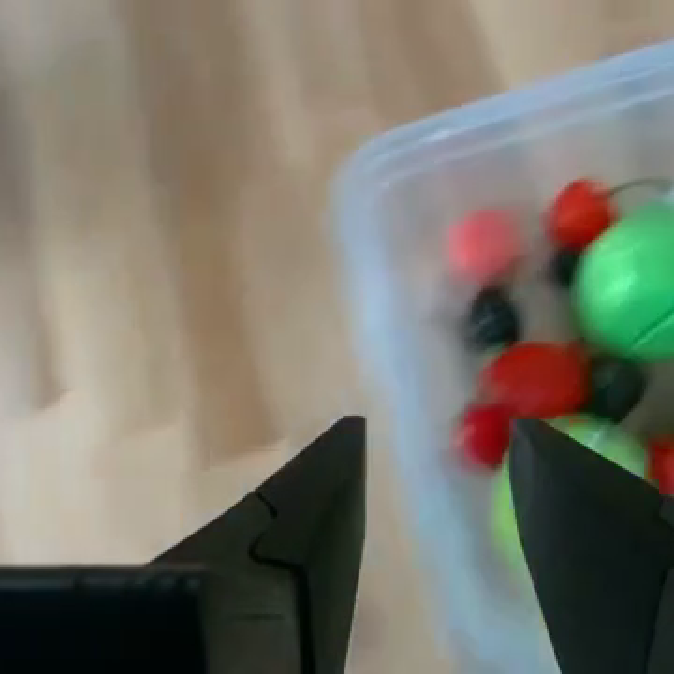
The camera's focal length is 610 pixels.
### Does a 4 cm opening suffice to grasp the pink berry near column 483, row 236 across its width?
Yes

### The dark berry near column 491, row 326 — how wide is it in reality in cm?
Roughly 2.0 cm

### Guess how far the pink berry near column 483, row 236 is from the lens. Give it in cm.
Roughly 22.7 cm

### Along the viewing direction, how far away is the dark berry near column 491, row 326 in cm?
Roughly 22.8 cm

